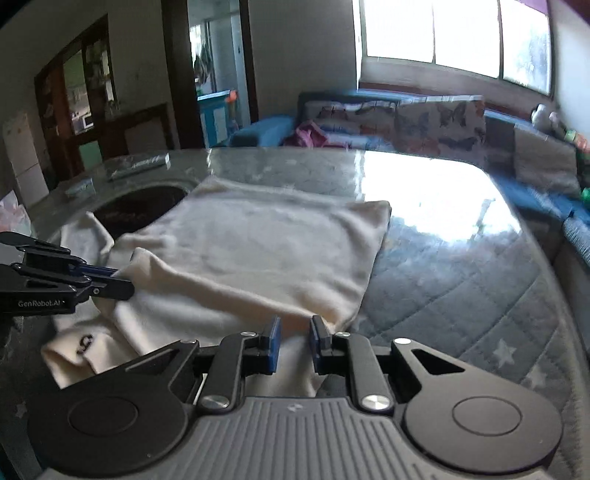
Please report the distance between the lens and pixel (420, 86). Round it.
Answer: 1.6 m.
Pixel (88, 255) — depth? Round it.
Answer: 0.3 m.
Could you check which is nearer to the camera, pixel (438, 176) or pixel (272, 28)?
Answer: Pixel (438, 176).
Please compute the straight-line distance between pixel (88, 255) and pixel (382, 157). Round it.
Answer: 0.5 m.
